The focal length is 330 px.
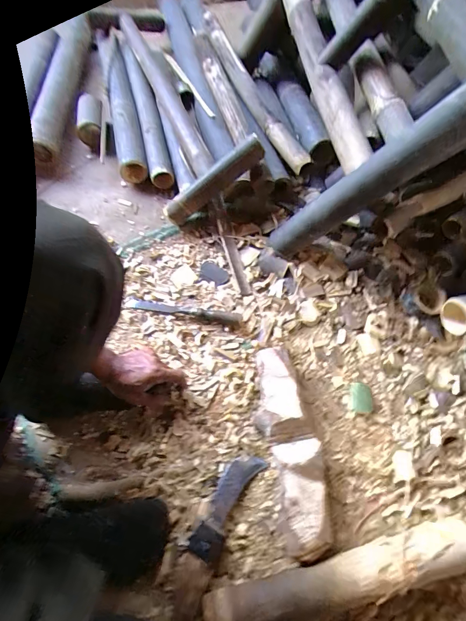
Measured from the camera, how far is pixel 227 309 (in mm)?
703

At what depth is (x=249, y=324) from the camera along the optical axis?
0.694 meters

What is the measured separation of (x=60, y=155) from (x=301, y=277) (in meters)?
0.713

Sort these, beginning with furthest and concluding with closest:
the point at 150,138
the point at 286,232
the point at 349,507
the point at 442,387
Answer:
the point at 150,138 > the point at 286,232 > the point at 442,387 > the point at 349,507

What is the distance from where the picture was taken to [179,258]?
0.764 meters

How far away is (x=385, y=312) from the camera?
70.7 centimetres

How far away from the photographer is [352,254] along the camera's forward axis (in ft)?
2.522

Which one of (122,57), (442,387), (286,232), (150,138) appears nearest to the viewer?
(442,387)

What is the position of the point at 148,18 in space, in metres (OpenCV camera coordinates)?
(-0.253, -0.878, 0.998)

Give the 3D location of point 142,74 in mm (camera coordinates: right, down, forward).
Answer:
(-262, -683, 961)

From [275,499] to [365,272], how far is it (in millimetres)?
495

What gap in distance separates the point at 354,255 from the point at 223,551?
2.091ft

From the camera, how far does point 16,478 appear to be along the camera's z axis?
575 mm

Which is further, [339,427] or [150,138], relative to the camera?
[150,138]

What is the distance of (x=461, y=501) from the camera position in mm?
564

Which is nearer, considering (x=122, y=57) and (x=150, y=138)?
(x=150, y=138)

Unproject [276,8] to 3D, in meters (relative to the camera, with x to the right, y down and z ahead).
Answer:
(0.117, -0.805, 0.885)

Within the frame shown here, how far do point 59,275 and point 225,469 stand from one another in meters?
0.446

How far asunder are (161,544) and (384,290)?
0.641 meters

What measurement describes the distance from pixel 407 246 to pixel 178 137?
600 millimetres

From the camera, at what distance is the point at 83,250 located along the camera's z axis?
282 mm

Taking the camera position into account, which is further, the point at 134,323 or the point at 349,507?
the point at 134,323

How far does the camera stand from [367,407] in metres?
0.636
